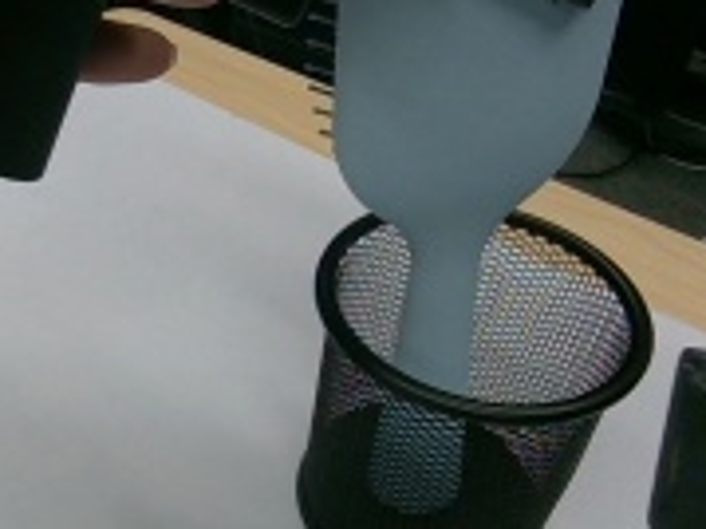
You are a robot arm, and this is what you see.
Between the spot at column 538, row 65 and the spot at column 514, row 507, the more distant from the lens is the spot at column 514, row 507.
Comparing how far the spot at column 562, row 5 and the spot at column 92, row 132 are from the camera, the nearer is the spot at column 562, row 5.
Looking through the camera, the spot at column 522, row 258 is about 28.3 cm away.
